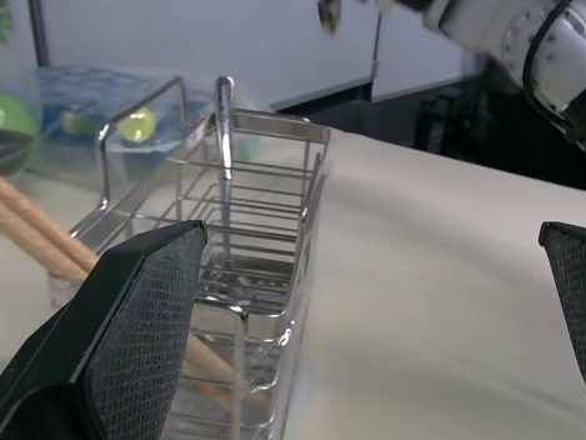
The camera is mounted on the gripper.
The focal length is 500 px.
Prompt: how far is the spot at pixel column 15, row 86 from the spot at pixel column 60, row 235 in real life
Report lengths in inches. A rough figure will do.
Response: approx. 13 inches

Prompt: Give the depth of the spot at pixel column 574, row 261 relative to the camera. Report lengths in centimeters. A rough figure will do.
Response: approx. 9 centimeters

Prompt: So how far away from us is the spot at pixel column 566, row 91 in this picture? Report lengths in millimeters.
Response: approx. 279 millimeters

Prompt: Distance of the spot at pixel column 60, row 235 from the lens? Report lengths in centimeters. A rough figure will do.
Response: approx. 17 centimeters

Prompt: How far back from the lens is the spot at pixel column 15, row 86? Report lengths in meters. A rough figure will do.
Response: approx. 0.44 meters

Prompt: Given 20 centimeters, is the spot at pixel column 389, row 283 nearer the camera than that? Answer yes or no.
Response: no

